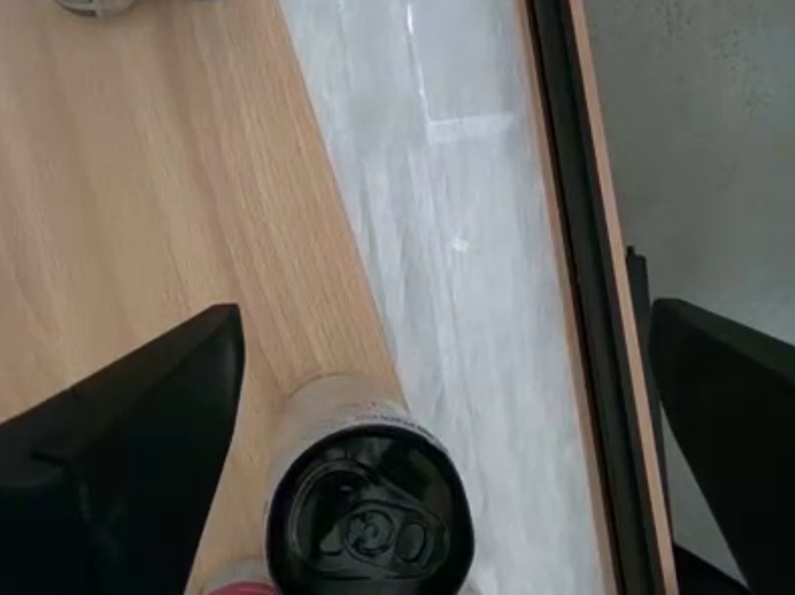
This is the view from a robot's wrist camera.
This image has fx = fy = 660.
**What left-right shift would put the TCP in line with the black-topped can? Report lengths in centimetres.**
Left by 1.3 cm

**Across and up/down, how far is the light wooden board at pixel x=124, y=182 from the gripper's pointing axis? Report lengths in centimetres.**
Left by 13.6 cm, then down by 3.4 cm

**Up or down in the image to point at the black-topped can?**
Down

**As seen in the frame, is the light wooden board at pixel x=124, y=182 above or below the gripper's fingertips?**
Above

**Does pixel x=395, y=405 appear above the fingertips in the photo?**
No

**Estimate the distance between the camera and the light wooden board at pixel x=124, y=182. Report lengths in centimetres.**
32.2 cm

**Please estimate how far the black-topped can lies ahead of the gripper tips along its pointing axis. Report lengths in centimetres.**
3.1 cm

